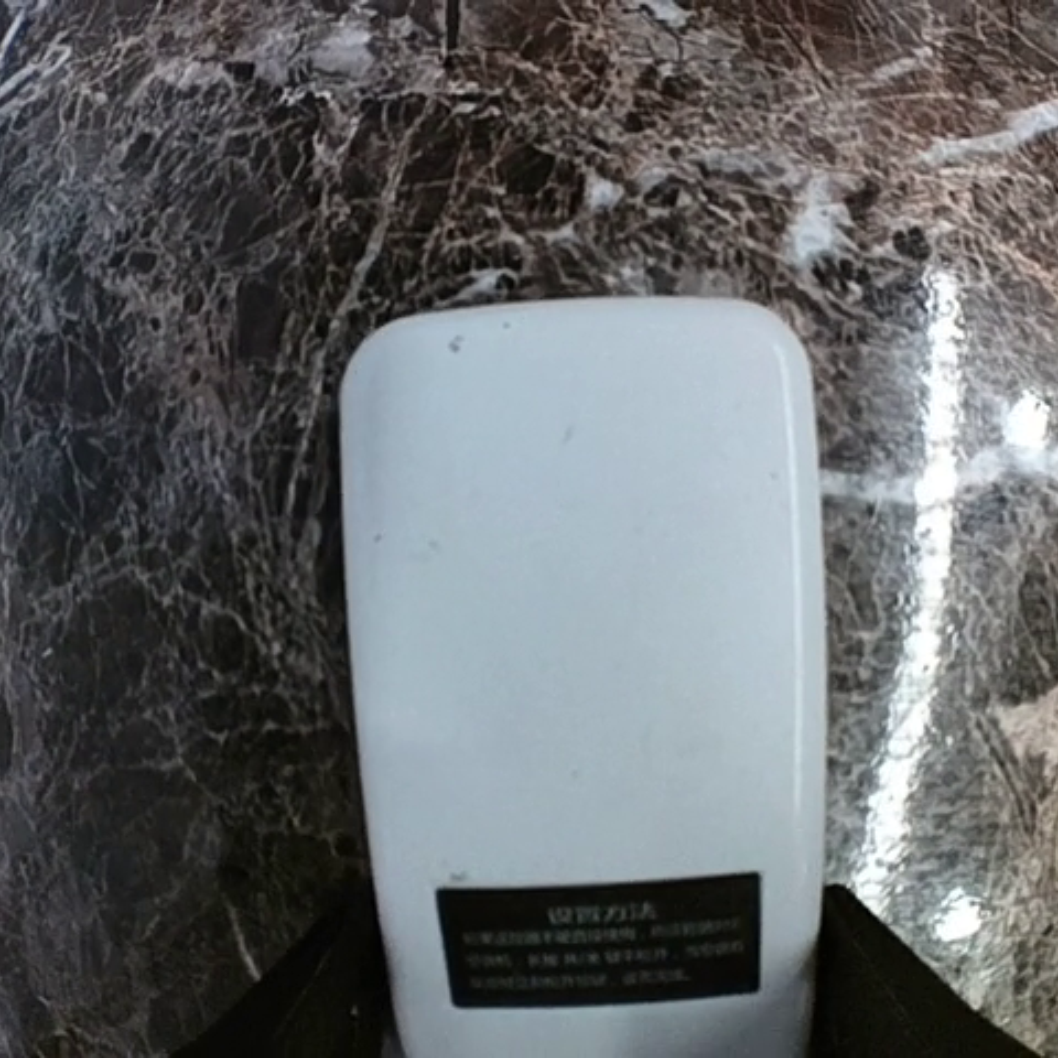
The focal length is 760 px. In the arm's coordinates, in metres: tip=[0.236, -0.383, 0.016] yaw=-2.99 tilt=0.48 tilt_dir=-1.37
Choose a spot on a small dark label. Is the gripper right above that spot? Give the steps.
Small dark label: at (642, 942)
Where the gripper would land: (594, 932)
Offset right in the picture ≈ 0.006 m
Offset up in the picture ≈ 0.006 m
Picture right, in the arm's axes = (cos(yaw), sin(yaw)) = (cos(-2.99), sin(-2.99)) = (-0.989, -0.151)
Picture up, in the arm's axes = (-sin(yaw), cos(yaw)) = (0.151, -0.989)
Move = offset right * picture right + offset up * picture up = 0.006 * (-0.989, -0.151) + 0.006 * (0.151, -0.989) = (-0.005, -0.007) m
New position = tip + move = (0.236, -0.383) + (-0.005, -0.007) = (0.231, -0.390) m
Distance to move = sqrt((-0.005)^2 + (-0.007)^2) = 0.009 m
Lined up (within 0.02 m)? 0.009 < 0.02, so yes
